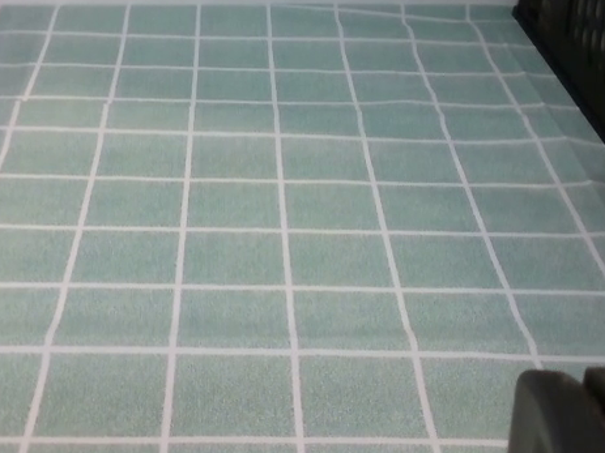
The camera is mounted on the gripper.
Which one is more distant from the lens: the point at (54, 52) or the point at (201, 214)? Use a full sentence. -> Looking at the point at (54, 52) and the point at (201, 214), the one further back is the point at (54, 52).
Do you think the point at (508, 302) or the point at (482, 419) is closer to the camera? Use a full sentence. -> Comparing the point at (508, 302) with the point at (482, 419), the nearer to the camera is the point at (482, 419).
Estimate the distance from the camera to the point at (190, 346). Use cm. Roughly is fine. Use a full sentence. -> Along the camera's viewing axis, the point at (190, 346) is 33 centimeters out.
